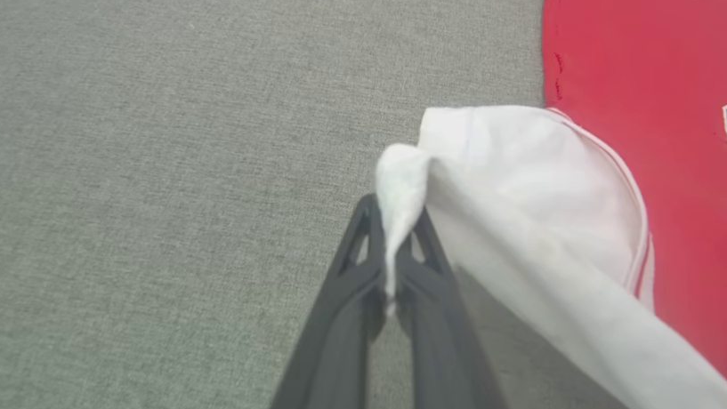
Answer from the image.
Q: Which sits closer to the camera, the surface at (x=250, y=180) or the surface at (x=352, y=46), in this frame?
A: the surface at (x=250, y=180)
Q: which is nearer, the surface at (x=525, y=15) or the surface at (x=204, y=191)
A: the surface at (x=204, y=191)
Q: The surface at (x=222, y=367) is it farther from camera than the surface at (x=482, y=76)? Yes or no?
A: no
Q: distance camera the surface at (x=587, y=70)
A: 238 mm
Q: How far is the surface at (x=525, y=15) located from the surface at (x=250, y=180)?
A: 206 mm
